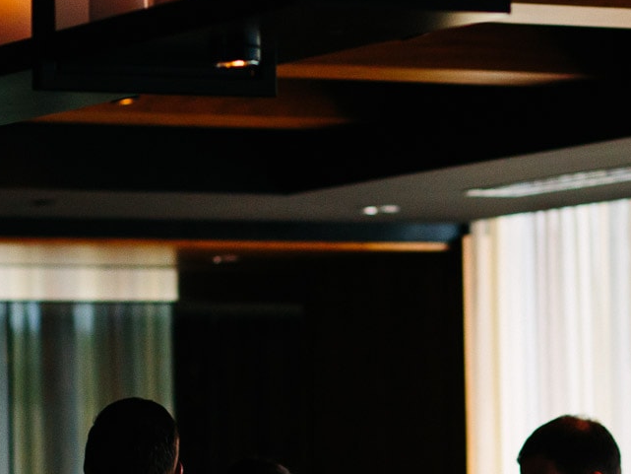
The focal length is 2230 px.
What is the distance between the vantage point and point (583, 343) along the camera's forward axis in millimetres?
9467

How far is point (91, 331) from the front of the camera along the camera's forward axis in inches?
396

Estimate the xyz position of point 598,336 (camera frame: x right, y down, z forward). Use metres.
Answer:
(1.20, 0.42, 9.41)

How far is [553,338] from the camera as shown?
956 cm

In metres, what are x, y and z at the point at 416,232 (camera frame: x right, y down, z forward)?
(0.44, -0.02, 9.72)

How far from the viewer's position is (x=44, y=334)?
9984 millimetres

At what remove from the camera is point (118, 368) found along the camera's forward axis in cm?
1006

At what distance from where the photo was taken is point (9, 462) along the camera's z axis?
980 centimetres

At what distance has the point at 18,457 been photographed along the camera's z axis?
9819 mm

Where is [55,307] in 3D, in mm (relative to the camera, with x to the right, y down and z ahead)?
(-1159, 318, 10012)

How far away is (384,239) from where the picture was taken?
379 inches

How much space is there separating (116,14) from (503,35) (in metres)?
3.12

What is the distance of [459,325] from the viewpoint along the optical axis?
32.0 feet
